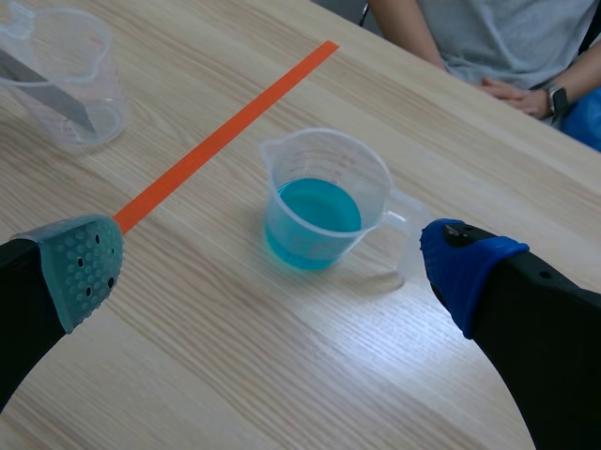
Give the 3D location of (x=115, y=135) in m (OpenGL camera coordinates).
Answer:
(-0.177, 0.081, -0.338)

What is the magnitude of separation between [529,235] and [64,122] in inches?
17.45

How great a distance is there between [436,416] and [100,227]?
0.272m

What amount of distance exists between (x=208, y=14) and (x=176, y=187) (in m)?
0.280

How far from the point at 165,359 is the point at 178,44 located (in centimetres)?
36.2

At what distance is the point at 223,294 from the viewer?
29.2 cm

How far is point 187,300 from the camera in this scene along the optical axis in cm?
28.5

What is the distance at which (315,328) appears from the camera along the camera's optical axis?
0.290 m

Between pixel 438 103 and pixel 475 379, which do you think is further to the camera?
pixel 438 103

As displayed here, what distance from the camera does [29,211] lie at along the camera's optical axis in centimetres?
30.1

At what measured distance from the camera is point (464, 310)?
95mm

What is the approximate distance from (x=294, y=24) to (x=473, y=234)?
489 mm

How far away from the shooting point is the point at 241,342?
0.276 meters

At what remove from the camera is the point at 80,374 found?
248 mm

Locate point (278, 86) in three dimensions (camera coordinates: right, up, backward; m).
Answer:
(-0.032, 0.159, -0.427)

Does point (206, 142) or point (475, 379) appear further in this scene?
point (206, 142)

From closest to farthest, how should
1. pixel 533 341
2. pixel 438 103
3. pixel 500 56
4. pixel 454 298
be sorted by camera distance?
pixel 533 341 → pixel 454 298 → pixel 438 103 → pixel 500 56

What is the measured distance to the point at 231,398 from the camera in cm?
25.6

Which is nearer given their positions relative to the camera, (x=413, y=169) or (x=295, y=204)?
(x=295, y=204)

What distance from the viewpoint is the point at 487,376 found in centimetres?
29.3

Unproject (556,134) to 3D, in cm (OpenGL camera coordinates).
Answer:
(32.2, 11.4, -46.6)

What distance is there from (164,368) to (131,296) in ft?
0.202

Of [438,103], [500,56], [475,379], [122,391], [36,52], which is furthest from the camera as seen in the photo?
[500,56]
